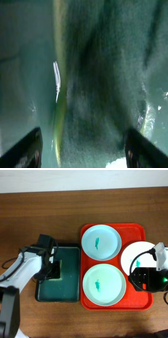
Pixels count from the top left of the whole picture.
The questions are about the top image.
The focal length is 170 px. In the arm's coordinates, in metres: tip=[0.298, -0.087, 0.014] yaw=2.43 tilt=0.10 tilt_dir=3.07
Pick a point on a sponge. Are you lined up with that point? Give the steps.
Sponge: pixel (105, 76)
Going straight down, the gripper lands at: (81, 125)
Error right in the picture ≈ 0.013 m
Error up in the picture ≈ 0.032 m
Picture right, in the arm's axes = (cos(yaw), sin(yaw)) = (cos(2.43), sin(2.43)) = (-0.757, 0.653)
Picture up, in the arm's axes = (-sin(yaw), cos(yaw)) = (-0.653, -0.757)
Move = error right × picture right + error up × picture up = 0.013 × (-0.757, 0.653) + 0.032 × (-0.653, -0.757) = (-0.031, -0.016) m
Target = tip + move = (0.298, -0.087) + (-0.031, -0.016) = (0.267, -0.103) m
Distance to move = √((-0.031)² + (-0.016)²) = 0.035 m
Lined up (within 0.02 m)? 0.035 ≥ 0.02, so no
